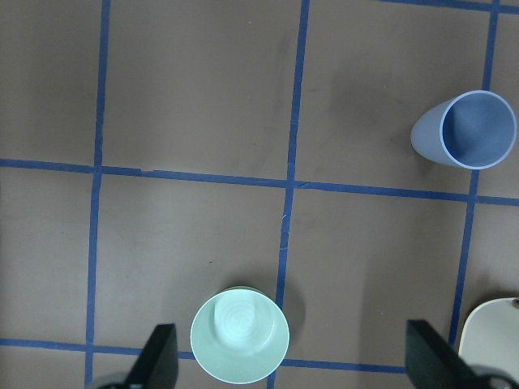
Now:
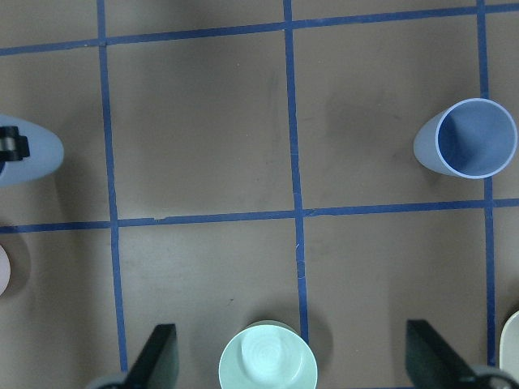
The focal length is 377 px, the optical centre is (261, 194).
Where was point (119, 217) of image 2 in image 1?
[103, 164]
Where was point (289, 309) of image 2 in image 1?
[267, 277]
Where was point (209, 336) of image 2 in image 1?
[183, 296]
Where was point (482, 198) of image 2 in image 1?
[467, 192]
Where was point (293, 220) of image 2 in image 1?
[283, 190]
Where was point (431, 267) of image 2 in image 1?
[410, 252]
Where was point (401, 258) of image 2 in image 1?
[382, 240]
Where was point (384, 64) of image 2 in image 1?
[396, 46]
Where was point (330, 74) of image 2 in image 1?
[341, 47]
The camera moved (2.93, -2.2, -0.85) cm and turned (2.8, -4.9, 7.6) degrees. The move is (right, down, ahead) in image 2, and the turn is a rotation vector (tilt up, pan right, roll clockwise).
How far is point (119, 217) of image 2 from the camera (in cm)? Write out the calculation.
Same point in image 1: (103, 164)
Lens distortion: small
With the camera's turn undone = (103, 164) rotated by (-2.8, 4.9, -7.6) degrees = (139, 201)
Parallax in x = 139 − 119 = 20 px
Pixels from centre = 139 − 261 = -122 px
Depth = (focal length × move right − pixels from centre × move ahead) ÷ parallax = (377 × 2.93 − (-122) × (-0.85)) ÷ 20 = (1104.61 − 103.7) ÷ 20 = 1000.91 ÷ 20 = 50.0 cm
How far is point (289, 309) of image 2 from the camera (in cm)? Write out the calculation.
Same point in image 1: (267, 277)
Lens distortion: small
With the camera's turn undone = (267, 277) rotated by (-2.8, 4.9, -7.6) degrees = (312, 293)
Parallax in x = 312 − 289 = 23 px
Pixels from centre = 312 − 261 = 51 px
Depth = (focal length × move right − pixels from centre × move ahead) ÷ parallax = (377 × 2.93 − 51 × (-0.85)) ÷ 23 = (1104.61 − (-43.35)) ÷ 23 = 1147.96 ÷ 23 = 49.9 cm
